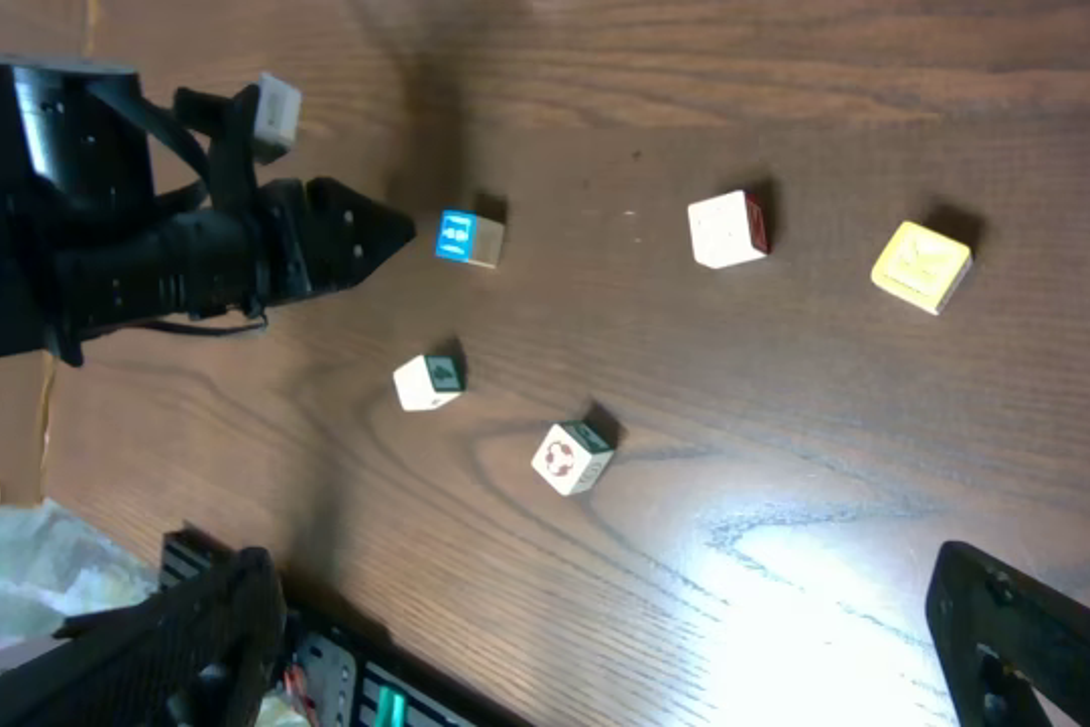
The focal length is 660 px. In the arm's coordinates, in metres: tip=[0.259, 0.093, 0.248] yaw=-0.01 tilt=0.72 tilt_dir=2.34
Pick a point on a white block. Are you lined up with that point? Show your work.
White block: at (572, 455)
Where the gripper would land, going straight down: (872, 461)
Offset right in the image ≈ -0.154 m
Offset up in the image ≈ -0.003 m
Image right, in the arm's axes = (cos(yaw), sin(yaw)) = (cos(-0.01), sin(-0.01)) = (1.000, -0.010)
Image up, in the arm's axes = (-sin(yaw), cos(yaw)) = (0.010, 1.000)
Move = offset right * image right + offset up * image up = -0.154 * (1.000, -0.010) + (-0.003) * (0.010, 1.000) = (-0.154, -0.001) m
Target = tip + move = (0.259, 0.093) + (-0.154, -0.001) = (0.105, 0.092) m
Length of the move = sqrt((-0.154)^2 + (-0.001)^2) = 0.154 m
Lined up (within 0.02 m)? 0.154 >= 0.02, so no
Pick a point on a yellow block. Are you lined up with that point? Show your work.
Yellow block: at (923, 263)
Where the gripper would land, going straight down: (872, 461)
Offset right in the image ≈ 0.027 m
Offset up in the image ≈ 0.088 m
Image right, in the arm's axes = (cos(yaw), sin(yaw)) = (cos(-0.01), sin(-0.01)) = (1.000, -0.010)
Image up, in the arm's axes = (-sin(yaw), cos(yaw)) = (0.010, 1.000)
Move = offset right * image right + offset up * image up = 0.027 * (1.000, -0.010) + 0.088 * (0.010, 1.000) = (0.028, 0.088) m
Target = tip + move = (0.259, 0.093) + (0.028, 0.088) = (0.287, 0.181) m
Length of the move = sqrt(0.028^2 + 0.088^2) = 0.092 m
Lined up (within 0.02 m)? 0.092 >= 0.02, so no
